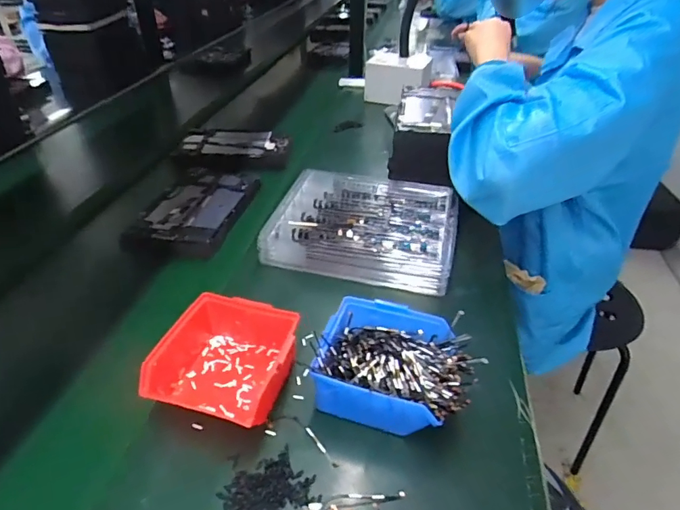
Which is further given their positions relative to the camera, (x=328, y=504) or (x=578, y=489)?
(x=578, y=489)

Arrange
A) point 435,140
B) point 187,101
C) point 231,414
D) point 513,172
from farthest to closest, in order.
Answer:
point 187,101 → point 435,140 → point 513,172 → point 231,414

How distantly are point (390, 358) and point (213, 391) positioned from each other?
7.66 inches

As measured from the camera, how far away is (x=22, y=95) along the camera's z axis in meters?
1.360

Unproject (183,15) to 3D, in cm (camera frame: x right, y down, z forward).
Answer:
(-69.5, -105.7, 203.7)

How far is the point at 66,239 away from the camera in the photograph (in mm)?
780

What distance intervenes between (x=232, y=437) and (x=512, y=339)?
354mm

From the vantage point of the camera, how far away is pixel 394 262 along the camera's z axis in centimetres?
64.1

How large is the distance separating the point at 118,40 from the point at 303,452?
4.634ft

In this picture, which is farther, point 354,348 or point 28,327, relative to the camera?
point 28,327

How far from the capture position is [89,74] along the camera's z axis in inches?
52.52

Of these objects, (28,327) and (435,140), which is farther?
(435,140)

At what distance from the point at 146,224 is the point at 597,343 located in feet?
2.961

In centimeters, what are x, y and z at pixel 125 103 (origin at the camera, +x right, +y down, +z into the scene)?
(-58.2, -40.9, 124.1)

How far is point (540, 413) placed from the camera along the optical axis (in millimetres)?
1265

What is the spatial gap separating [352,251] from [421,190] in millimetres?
212

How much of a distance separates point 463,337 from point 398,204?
0.291 meters

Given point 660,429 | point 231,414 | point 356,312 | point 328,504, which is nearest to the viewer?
point 328,504

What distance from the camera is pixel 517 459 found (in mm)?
440

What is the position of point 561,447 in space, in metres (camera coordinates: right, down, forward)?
(0.608, 0.530, 1.249)

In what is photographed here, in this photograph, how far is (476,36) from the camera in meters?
0.762

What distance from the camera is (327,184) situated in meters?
0.790

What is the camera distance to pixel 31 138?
1.093m
